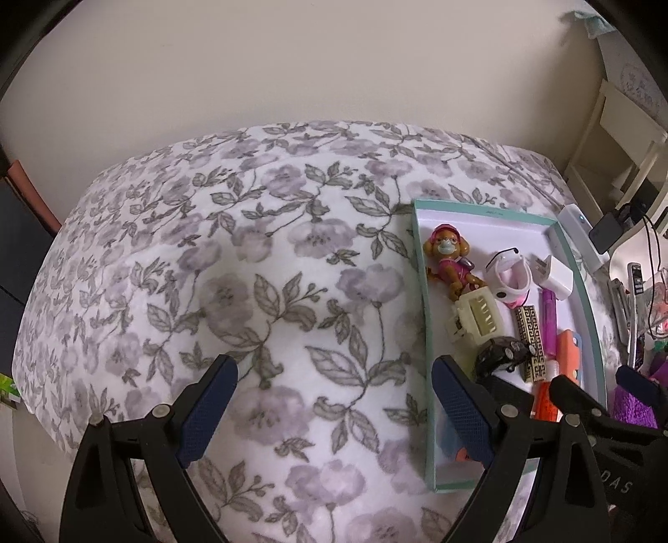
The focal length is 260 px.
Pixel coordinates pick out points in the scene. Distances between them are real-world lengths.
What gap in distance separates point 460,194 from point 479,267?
0.413 ft

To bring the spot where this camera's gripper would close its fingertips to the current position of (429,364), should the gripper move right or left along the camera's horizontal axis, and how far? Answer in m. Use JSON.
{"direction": "right", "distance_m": 0.082}

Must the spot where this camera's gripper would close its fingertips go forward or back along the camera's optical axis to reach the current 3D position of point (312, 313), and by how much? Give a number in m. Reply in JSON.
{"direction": "forward", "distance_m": 0.118}

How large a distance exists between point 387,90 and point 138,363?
58.6 cm

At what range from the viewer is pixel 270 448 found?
0.19m

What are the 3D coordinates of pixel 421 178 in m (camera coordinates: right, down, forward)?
(0.128, -0.158, 0.332)

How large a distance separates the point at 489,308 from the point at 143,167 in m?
0.71

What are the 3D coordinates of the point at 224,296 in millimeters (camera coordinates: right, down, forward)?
(-118, 10, 263)

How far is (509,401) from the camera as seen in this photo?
0.475ft

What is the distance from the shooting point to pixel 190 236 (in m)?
0.31

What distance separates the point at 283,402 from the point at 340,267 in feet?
0.48

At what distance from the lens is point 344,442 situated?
19.0 cm

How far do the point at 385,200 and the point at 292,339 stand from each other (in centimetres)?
20.8

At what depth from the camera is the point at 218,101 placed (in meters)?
0.41

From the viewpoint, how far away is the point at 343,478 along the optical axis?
173 millimetres

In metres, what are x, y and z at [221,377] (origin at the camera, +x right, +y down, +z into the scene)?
(-0.045, 0.037, 0.093)

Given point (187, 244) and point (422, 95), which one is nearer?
point (187, 244)

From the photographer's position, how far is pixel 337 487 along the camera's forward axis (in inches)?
6.66

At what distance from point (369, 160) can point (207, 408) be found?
1.243 ft

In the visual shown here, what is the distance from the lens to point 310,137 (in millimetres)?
402

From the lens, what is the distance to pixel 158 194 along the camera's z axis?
1.231 ft

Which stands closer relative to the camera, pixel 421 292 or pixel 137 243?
pixel 421 292

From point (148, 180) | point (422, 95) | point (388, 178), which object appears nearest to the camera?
point (388, 178)

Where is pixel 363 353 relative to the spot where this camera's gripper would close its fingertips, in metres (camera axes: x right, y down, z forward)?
(0.028, 0.025, 0.096)

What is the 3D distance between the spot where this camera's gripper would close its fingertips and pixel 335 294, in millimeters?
129

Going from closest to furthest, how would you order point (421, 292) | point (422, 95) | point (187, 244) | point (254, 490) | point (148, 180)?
point (254, 490) → point (421, 292) → point (187, 244) → point (422, 95) → point (148, 180)
